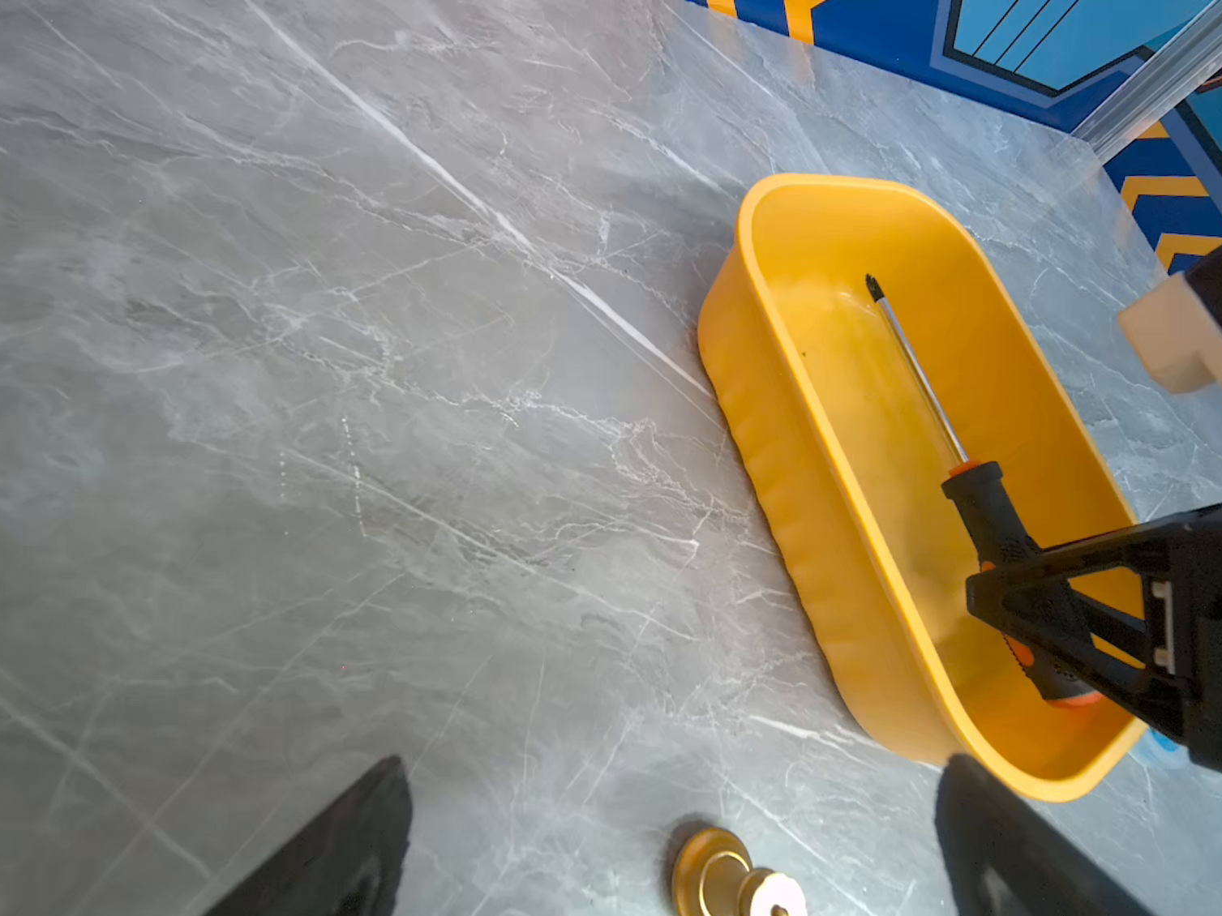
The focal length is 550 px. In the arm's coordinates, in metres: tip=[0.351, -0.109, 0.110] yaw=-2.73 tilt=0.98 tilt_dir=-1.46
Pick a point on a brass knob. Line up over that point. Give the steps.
Brass knob: at (710, 862)
Where the gripper would land: (553, 779)
Offset right in the image ≈ 0.049 m
Offset up in the image ≈ -0.023 m
Image right, in the arm's axes = (cos(yaw), sin(yaw)) = (cos(-2.73), sin(-2.73)) = (-0.916, -0.400)
Image up, in the arm's axes = (-sin(yaw), cos(yaw)) = (0.400, -0.916)
Move = offset right × image right + offset up × image up = 0.049 × (-0.916, -0.400) + (-0.023) × (0.400, -0.916) = (-0.054, 0.001) m
Goal = tip + move = (0.351, -0.109) + (-0.054, 0.001) = (0.297, -0.108) m
Distance to move = √((-0.054)² + 0.001²) = 0.054 m
Already lined up (within 0.02 m)? 0.054 ≥ 0.02, so no
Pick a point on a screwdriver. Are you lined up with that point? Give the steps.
Screwdriver: at (975, 488)
Where the gripper would land: (553, 779)
Offset right in the image ≈ 0.162 m
Offset up in the image ≈ 0.103 m
Image right, in the arm's axes = (cos(yaw), sin(yaw)) = (cos(-2.73), sin(-2.73)) = (-0.916, -0.400)
Image up, in the arm's axes = (-sin(yaw), cos(yaw)) = (0.400, -0.916)
Move = offset right × image right + offset up × image up = 0.162 × (-0.916, -0.400) + 0.103 × (0.400, -0.916) = (-0.107, -0.159) m
Goal = tip + move = (0.351, -0.109) + (-0.107, -0.159) = (0.244, -0.268) m
Distance to move = √((-0.107)² + (-0.159)²) = 0.192 m
Lined up (within 0.02 m)? 0.192 ≥ 0.02, so no
